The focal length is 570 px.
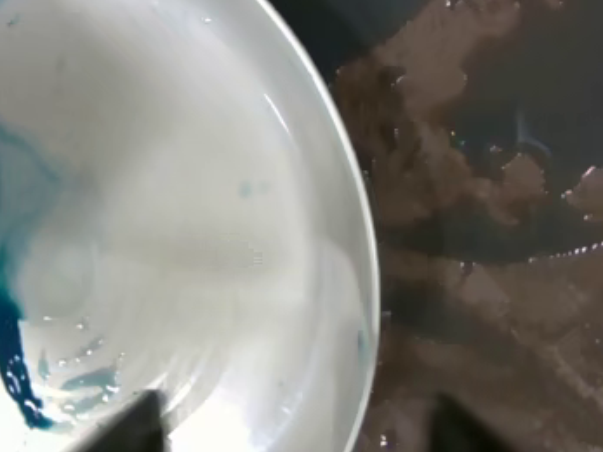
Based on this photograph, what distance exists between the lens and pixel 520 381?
0.131 metres

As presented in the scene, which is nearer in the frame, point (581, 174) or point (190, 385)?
point (581, 174)

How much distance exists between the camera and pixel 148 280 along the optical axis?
0.142 meters

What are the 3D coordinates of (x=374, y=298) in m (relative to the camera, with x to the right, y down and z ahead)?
(0.016, 0.016, 0.124)

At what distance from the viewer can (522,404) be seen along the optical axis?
13.2cm

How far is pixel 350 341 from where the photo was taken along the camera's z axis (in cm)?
12.9

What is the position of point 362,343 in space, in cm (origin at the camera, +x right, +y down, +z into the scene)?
(1.4, 2.6, 12.8)

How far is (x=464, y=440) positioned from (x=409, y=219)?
65 millimetres

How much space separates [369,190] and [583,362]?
0.203 feet

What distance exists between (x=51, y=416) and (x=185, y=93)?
0.316 feet

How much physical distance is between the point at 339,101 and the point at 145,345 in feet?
0.258

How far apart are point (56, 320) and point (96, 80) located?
6.4 cm

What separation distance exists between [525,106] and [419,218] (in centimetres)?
3.4

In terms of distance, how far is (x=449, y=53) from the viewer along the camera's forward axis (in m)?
0.126

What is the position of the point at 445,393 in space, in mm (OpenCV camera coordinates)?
(35, 40, 136)

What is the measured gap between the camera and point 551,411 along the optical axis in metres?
0.131

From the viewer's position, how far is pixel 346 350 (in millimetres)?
130

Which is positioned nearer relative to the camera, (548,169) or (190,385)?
(548,169)

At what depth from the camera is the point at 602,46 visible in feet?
0.388

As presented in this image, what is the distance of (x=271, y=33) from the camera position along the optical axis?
0.397 feet
